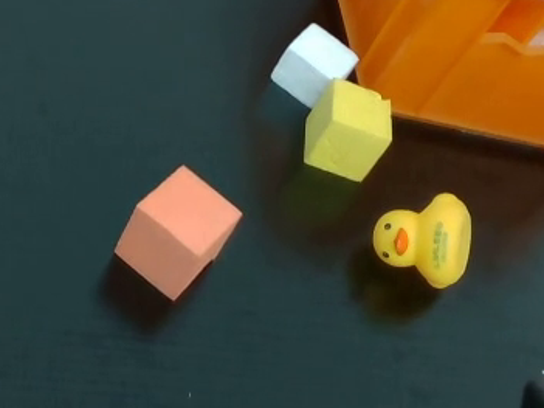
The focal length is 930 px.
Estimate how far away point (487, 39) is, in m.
0.543
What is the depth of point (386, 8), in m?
0.580
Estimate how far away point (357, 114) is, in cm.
52.0
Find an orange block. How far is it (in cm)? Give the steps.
Location: (180, 225)
Edge pixels: (141, 273), (211, 188)
Apparent size = sqrt((211 - 141)**2 + (273 - 188)**2) = 110 px
Actual size ~ 5.1 cm
Distance from the camera = focal length * actual size / apparent size = 930 * 5.1 / 110 = 43.1 cm
